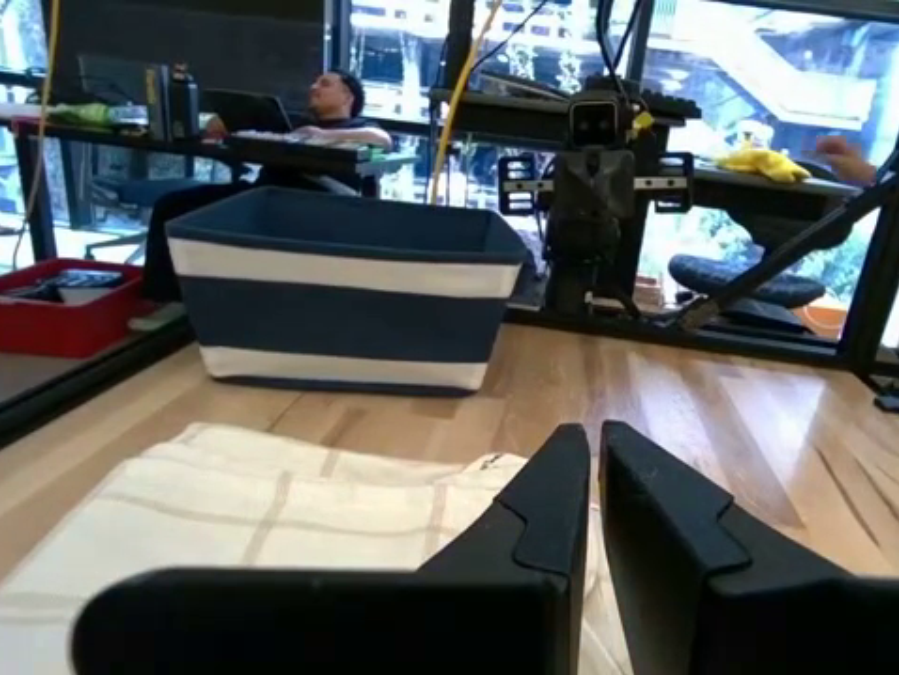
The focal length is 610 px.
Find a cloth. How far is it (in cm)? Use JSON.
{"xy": [751, 160], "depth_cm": 116.4}
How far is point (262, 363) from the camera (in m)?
0.512
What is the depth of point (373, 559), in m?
0.324
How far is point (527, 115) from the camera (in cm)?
111.3
